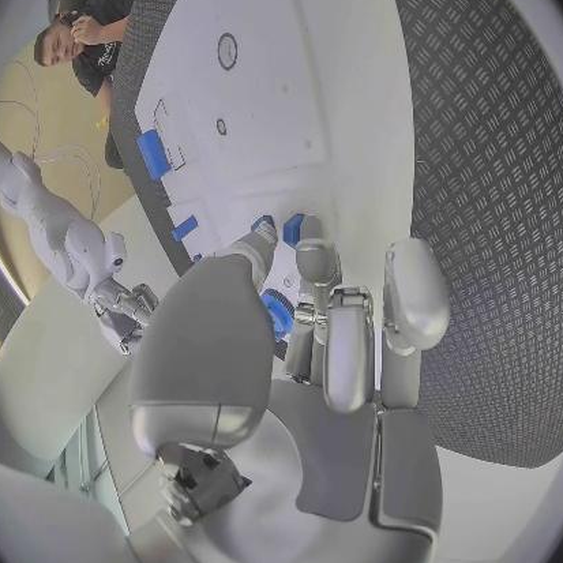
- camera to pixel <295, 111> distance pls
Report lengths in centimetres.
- Roughly 10 cm.
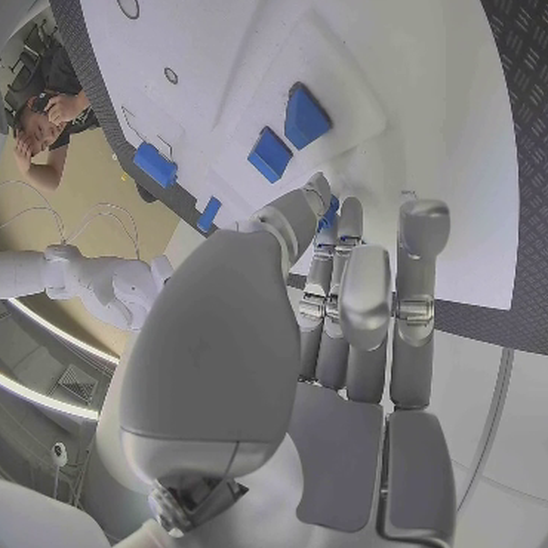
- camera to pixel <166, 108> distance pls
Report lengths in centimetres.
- Roughly 15 cm.
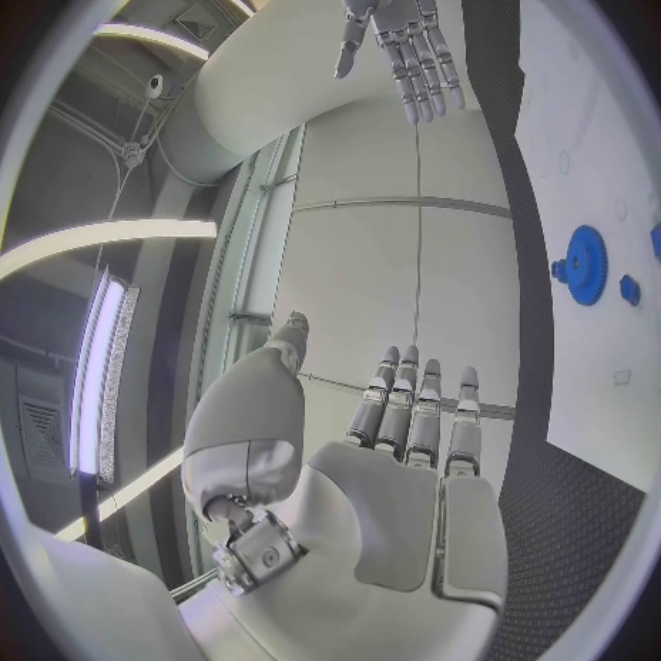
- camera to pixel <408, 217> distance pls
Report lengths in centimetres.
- Roughly 85 cm.
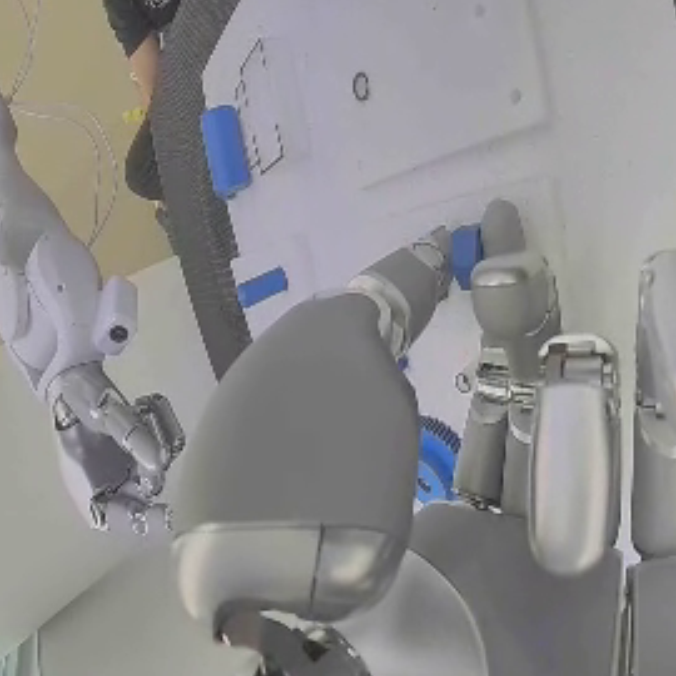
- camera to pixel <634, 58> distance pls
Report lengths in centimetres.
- Roughly 7 cm.
